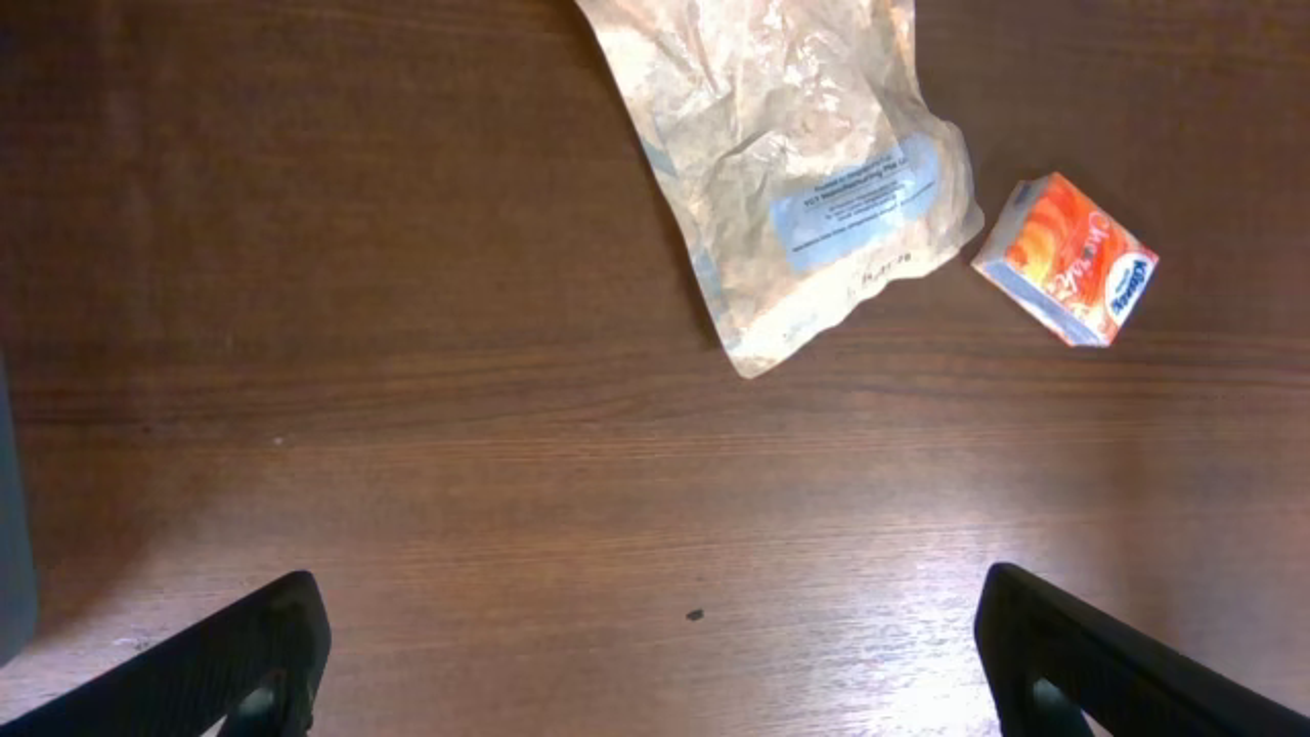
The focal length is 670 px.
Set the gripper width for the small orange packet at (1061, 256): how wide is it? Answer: 77 millimeters
